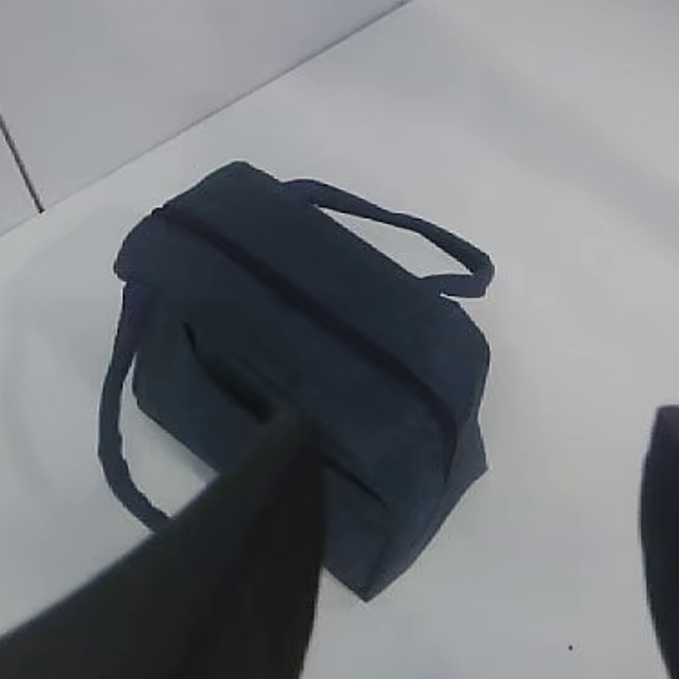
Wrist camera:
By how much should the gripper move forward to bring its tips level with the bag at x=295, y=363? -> 11.9 inches
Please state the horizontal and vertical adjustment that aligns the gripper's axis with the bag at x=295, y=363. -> Left 3.6 inches, then down 5.9 inches
